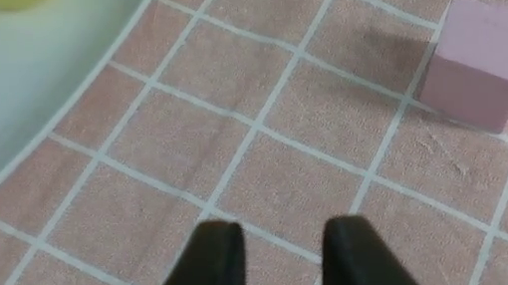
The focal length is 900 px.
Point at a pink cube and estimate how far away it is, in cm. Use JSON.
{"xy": [478, 68], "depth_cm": 33.1}
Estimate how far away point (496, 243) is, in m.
0.326
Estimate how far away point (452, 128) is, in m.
0.356
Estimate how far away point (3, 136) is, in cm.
34.8
